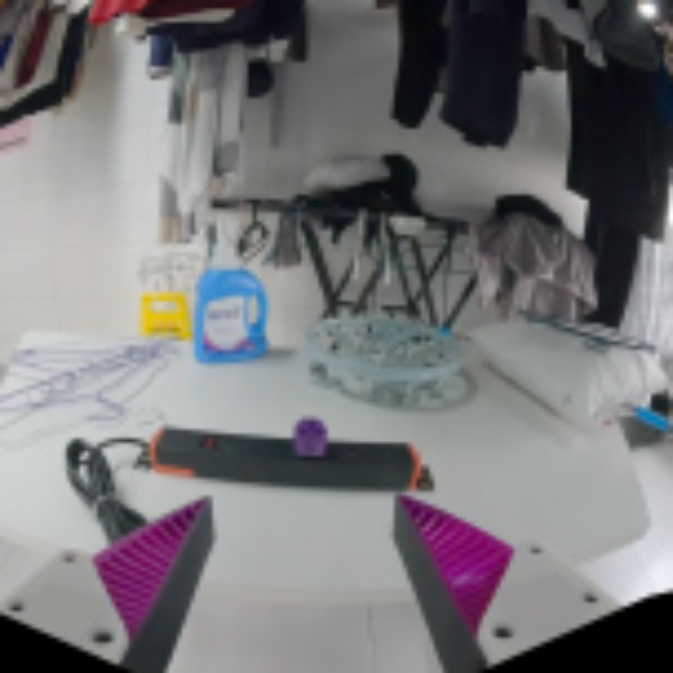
(1) So is the small purple charger at <312, 436> further from the camera than 100 centimeters, would you say?
Solution: No
(2) Of the black power strip at <272, 458> and the surface at <312, 400>, which is a longer way from the camera?
Solution: The surface at <312, 400>
(3) Depth of the blue detergent bottle at <236, 312> from the viewer? Round it.
Solution: 74 centimeters
(4) Which object lies further away from the lens, the surface at <37, 192> or the white table at <564, 506>?
Solution: The surface at <37, 192>
(5) Give the depth of the surface at <121, 307> relative to the camera. Round it.
Solution: 182 centimeters
